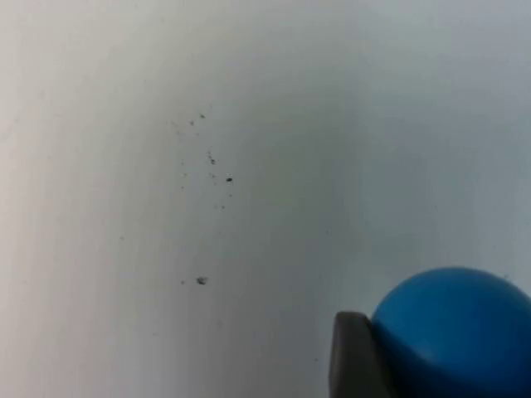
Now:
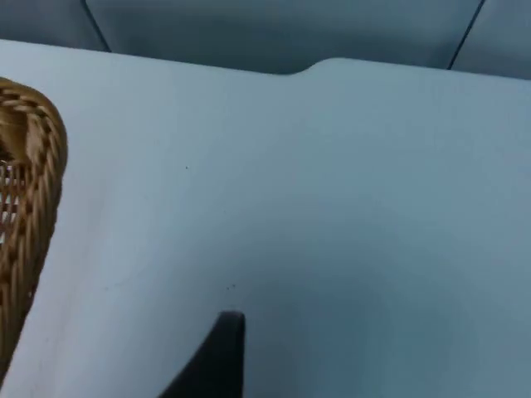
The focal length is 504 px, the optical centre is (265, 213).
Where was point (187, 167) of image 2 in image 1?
out of view
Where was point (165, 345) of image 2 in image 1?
[110, 261]
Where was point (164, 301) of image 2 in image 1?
[88, 185]
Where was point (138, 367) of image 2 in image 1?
[71, 306]
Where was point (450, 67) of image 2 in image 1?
out of view
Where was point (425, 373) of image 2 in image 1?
out of view
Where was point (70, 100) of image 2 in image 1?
out of view
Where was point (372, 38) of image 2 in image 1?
out of view
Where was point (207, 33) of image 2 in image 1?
out of view
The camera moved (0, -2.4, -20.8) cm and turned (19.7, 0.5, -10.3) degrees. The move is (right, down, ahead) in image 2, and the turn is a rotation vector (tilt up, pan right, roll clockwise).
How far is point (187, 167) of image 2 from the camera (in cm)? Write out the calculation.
In image 1: out of view, so can't triangulate
Depth by eye ≈ 47.5 cm
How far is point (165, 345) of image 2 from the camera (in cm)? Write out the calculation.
In image 1: (110, 261)
Lens distortion: small
With the camera's turn undone = (110, 261) rotated by (-19.7, -0.5, 10.3) degrees = (68, 416)
Disparity in x = 68 − 165 = -97 px
Pixels from centre = 68 − 265 = -197 px
Depth = (focal length × move right − pixels from centre × move ahead) / disparity = (504 × 0 − (-197) × (-20.8)) / (-97) = (0 − 4097.6) / (-97) = -4097.6 / (-97) = 42.2 cm
